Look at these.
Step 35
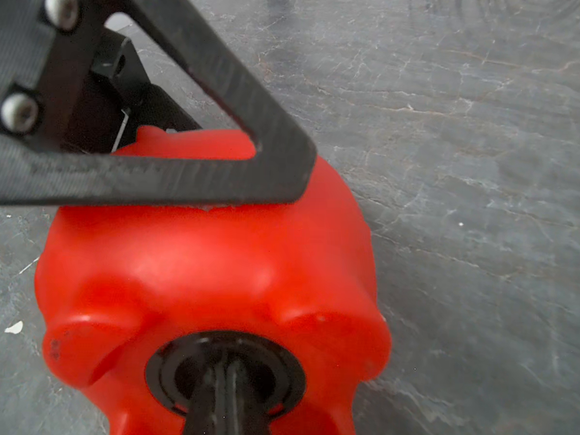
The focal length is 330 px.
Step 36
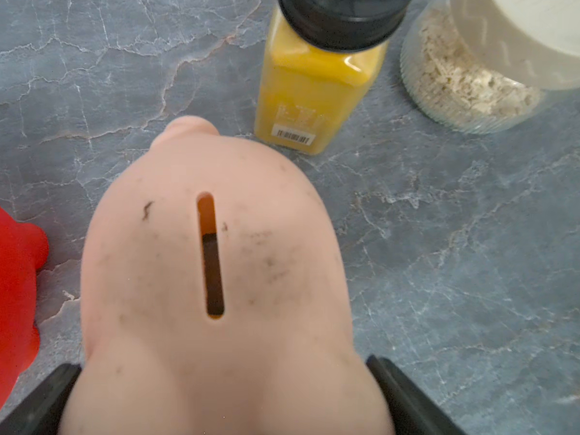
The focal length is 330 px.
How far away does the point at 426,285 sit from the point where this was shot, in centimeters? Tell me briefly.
20.3 centimetres.
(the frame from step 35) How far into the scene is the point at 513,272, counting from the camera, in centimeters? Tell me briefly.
Somewhere near 18.6 centimetres.
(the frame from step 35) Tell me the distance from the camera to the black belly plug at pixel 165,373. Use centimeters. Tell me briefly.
Roughly 8.3 centimetres from the viewpoint.
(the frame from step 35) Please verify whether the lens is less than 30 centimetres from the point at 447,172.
yes
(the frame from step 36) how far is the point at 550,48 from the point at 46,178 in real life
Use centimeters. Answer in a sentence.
The distance is about 25.3 centimetres.
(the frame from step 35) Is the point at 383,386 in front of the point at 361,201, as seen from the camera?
yes
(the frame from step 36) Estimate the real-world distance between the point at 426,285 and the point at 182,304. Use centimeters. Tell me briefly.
Around 16.1 centimetres, point to point.
